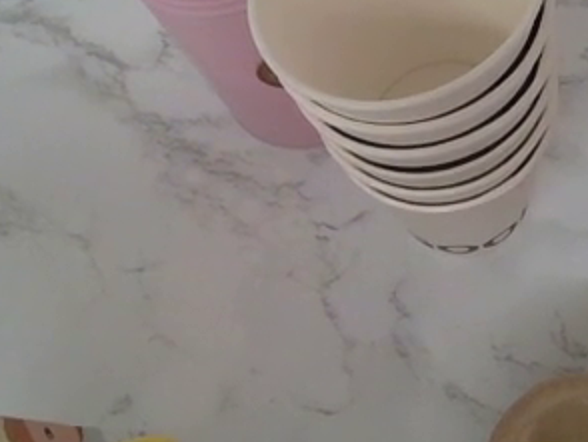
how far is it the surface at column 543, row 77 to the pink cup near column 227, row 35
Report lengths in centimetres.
13.7 cm.

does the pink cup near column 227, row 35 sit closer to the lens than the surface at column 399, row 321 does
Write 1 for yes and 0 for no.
1

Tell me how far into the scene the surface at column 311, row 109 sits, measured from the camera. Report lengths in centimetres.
23.3 cm.

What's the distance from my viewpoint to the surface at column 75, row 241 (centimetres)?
45.5 cm.

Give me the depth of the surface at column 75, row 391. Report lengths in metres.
0.426 m.

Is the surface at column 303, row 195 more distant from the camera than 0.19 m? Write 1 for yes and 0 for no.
1

